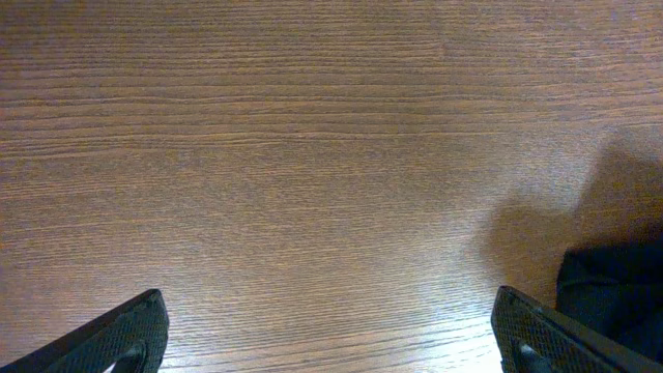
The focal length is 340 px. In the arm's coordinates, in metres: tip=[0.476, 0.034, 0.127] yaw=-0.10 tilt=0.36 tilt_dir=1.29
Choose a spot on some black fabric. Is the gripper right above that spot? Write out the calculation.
Black fabric: pixel (611, 275)
Where the gripper would land: (317, 217)
Offset right in the image ≈ 0.220 m
Offset up in the image ≈ -0.045 m
Image right, in the arm's axes = (cos(yaw), sin(yaw)) = (cos(-0.10), sin(-0.10)) = (0.995, -0.100)
Image up, in the arm's axes = (-sin(yaw), cos(yaw)) = (0.100, 0.995)
Move = offset right × image right + offset up × image up = 0.220 × (0.995, -0.100) + (-0.045) × (0.100, 0.995) = (0.214, -0.067) m
New position = tip + move = (0.476, 0.034) + (0.214, -0.067) = (0.690, -0.033) m
Distance to move = √(0.214² + (-0.067)²) = 0.224 m
Lined up (within 0.02 m)? 0.224 ≥ 0.02, so no
